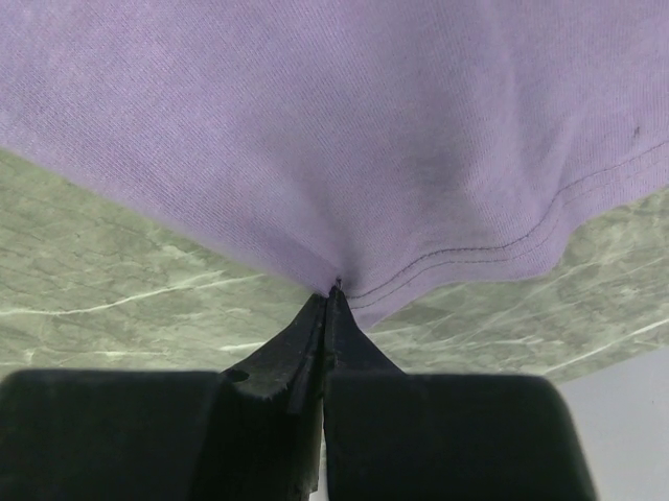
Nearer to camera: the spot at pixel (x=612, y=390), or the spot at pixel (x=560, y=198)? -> spot at pixel (x=560, y=198)
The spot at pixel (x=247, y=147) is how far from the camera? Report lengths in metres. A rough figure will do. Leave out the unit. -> 0.10
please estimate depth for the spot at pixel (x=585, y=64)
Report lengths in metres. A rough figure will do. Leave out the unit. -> 0.09
